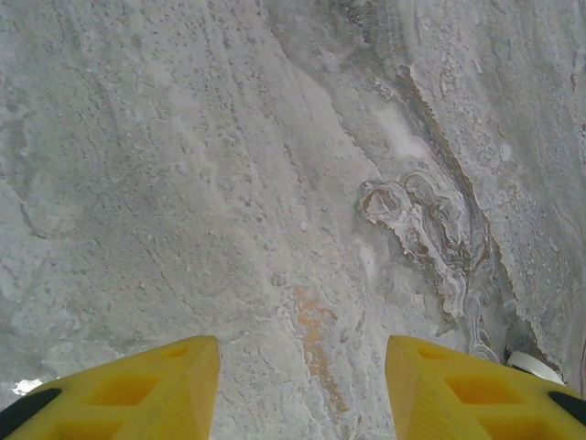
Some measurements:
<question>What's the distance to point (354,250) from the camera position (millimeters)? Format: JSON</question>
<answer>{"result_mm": 174}</answer>
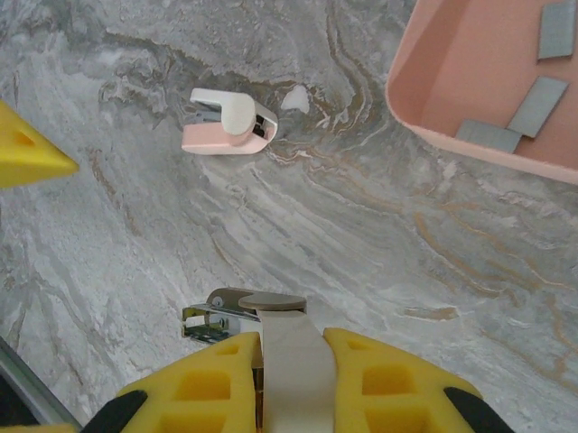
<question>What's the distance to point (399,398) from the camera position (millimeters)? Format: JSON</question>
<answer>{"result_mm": 60}</answer>
